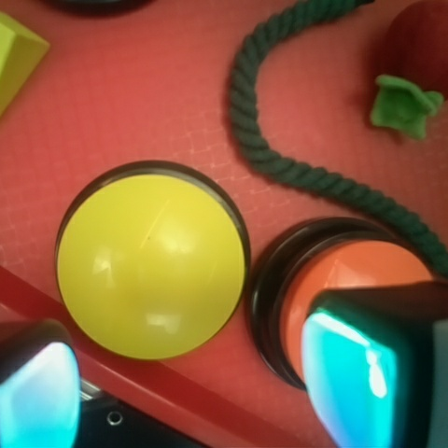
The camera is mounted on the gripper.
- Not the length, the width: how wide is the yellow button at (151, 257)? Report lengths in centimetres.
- 7.0 cm
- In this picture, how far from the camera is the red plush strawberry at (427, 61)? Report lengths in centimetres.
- 12.0 cm
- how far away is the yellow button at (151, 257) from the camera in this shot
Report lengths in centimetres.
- 11.1 cm
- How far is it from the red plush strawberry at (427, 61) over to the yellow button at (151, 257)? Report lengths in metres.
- 0.141 m
